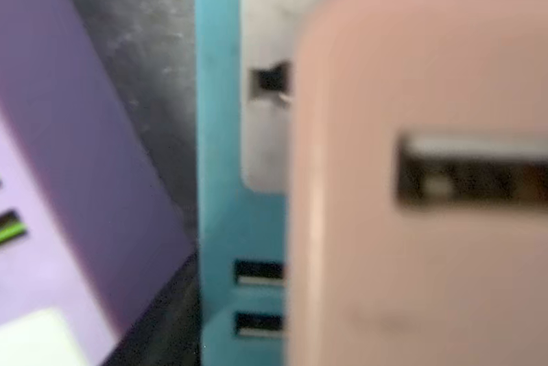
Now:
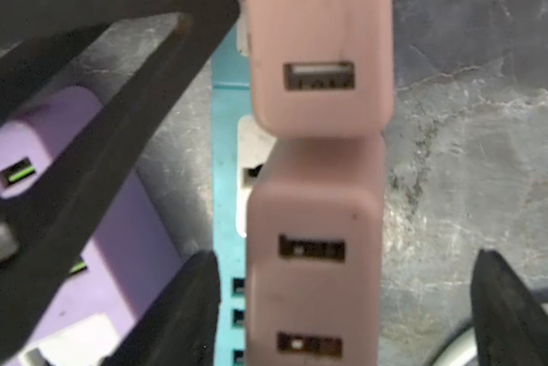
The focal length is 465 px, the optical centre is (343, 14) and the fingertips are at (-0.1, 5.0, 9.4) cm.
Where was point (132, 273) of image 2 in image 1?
[103, 244]
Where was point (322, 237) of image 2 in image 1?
[527, 144]
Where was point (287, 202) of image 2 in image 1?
[435, 36]
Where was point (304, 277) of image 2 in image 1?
[465, 261]
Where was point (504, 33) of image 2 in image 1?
out of view
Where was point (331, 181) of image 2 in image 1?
out of view
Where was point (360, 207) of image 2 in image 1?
out of view
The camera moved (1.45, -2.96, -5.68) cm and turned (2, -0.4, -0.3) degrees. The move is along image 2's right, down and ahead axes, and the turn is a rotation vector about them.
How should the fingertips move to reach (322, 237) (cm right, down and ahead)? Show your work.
Match in image 1: (527, 144)
Lens distortion: small
With the camera's turn undone = (527, 144) rotated by (-2, 0.4, 0.3) degrees = (532, 163)
Shift in x = 532 - 322 = 210 px
Pixels from centre = 532 - 343 = 189 px
Depth = (focal length × move right - pixels from centre × move ahead) / shift = (465 × 1.45 - 189 × (-5.68)) / 210 = (674.25 - (-1073.52)) / 210 = 1747.77 / 210 = 8.3 cm
Right of the camera ≈ -0.4 cm
Down from the camera ≈ 3.7 cm
Offset = (right, down, depth) - fingertips = (-0.4, 3.7, 8.3) - (-0.1, 5.0, 9.4) = (-0.3, -1.3, -1.1) cm
Between the fingers? maybe
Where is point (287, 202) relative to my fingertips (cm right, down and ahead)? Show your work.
Match in image 1: (435, 36)
Lens distortion: small
With the camera's turn undone = (435, 36) rotated by (-2, 0.4, 0.3) degrees = (438, 53)
Shift in x = 438 - 287 = 151 px
Pixels from centre = 438 - 343 = 95 px
Depth = (focal length × move right - pixels from centre × move ahead) / shift = (465 × 1.45 - 95 × (-5.68)) / 151 = (674.25 - (-539.6)) / 151 = 1213.85 / 151 = 8.0 cm
Right of the camera ≈ -1.0 cm
Down from the camera ≈ 3.0 cm
Offset = (right, down, depth) - fingertips = (-1.0, 3.0, 8.0) - (-0.1, 5.0, 9.4) = (-0.9, -2.0, -1.4) cm
Between the fingers? no
